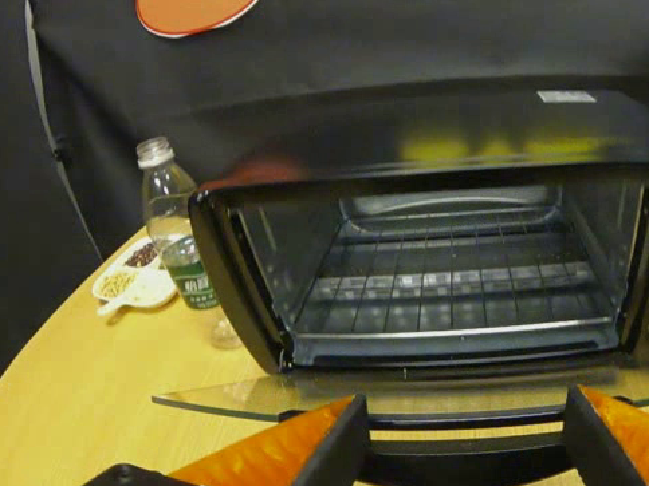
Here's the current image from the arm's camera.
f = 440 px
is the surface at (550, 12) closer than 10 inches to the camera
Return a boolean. false
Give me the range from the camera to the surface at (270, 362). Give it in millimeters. 315 millimeters
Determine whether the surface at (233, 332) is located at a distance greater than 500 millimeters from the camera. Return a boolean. false
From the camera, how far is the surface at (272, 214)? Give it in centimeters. 30 centimeters
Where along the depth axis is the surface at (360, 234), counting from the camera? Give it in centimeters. 44 centimeters
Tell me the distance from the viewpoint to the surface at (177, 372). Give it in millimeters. 383 millimeters
